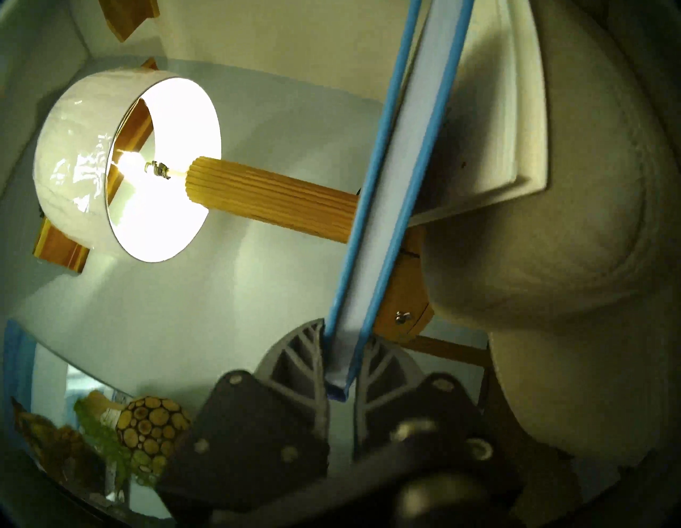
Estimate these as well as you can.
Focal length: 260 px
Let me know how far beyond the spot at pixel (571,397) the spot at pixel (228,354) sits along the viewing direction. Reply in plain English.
Looks like 28.1 inches.
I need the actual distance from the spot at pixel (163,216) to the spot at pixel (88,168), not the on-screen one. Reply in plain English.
Looks like 15.9 inches.
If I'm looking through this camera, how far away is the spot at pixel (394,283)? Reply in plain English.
The spot at pixel (394,283) sits about 16.0 inches away.
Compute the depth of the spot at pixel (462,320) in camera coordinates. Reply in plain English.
It's roughly 7.0 inches from the lens.
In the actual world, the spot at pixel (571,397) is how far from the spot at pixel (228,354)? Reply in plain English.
About 35.3 inches.
